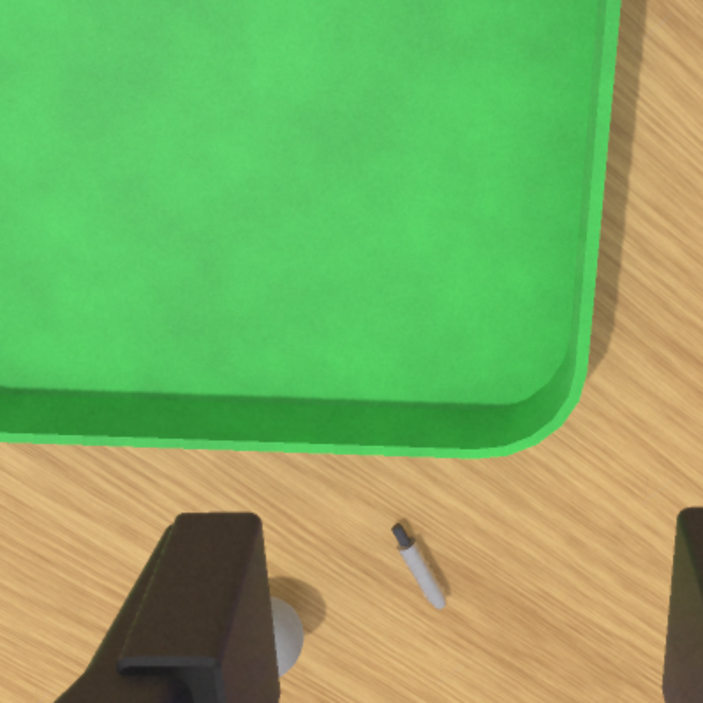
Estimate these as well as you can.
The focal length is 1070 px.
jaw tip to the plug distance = 41.4 cm.
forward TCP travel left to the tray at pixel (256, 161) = 32.7 cm.
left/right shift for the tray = Left by 8.3 cm.
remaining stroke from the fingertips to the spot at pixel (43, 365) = 33.2 cm.
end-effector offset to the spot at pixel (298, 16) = Left by 6.2 cm; up by 0.0 cm; forward by 32.6 cm.
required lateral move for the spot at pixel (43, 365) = Left.
